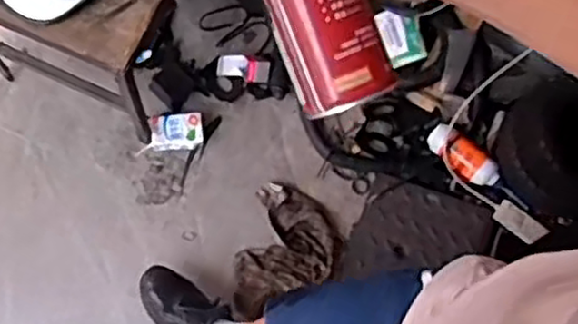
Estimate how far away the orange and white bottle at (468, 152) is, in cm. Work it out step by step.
Edges: (429, 132), (496, 185)
Real size ≈ 17.9 cm
Size in pixels = √((496 - 429)² + (185 - 132)²) = 85 px
Focal length ≈ 720 px
Depth = focal length × real size / size in pixels = 720 × 17.9 / 85 = 151.6 cm
